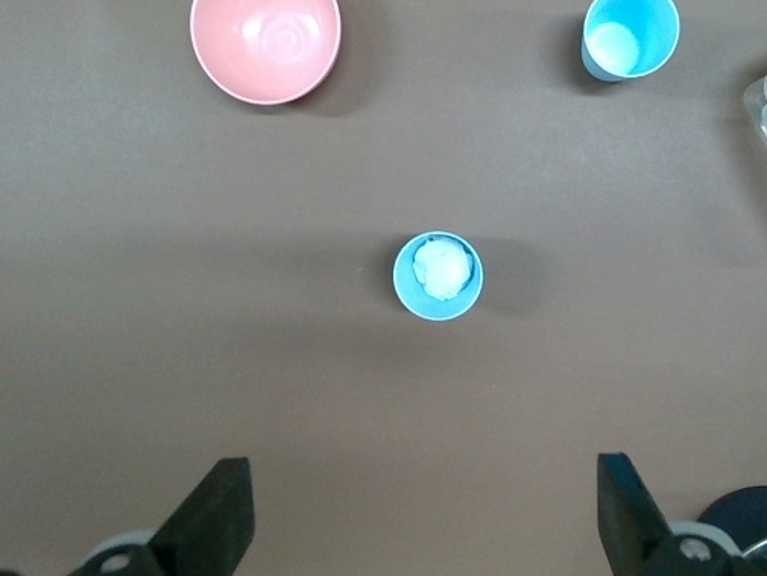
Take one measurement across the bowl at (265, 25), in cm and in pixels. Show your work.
Real size ~ 13.3 cm
Opposite edges: (190, 25), (340, 25)
Size in the image = 340 - 190 = 150 px
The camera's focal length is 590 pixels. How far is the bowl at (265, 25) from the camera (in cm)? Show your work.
Depth = focal length * real size / size in the image = 590 * 13.3 / 150 = 52.3 cm
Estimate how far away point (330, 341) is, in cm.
59.3
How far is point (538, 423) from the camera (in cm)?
59.4
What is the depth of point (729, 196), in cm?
56.2
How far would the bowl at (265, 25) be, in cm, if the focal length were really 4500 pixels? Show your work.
Depth = focal length * real size / size in the image = 4500 * 13.3 / 150 = 399.0 cm
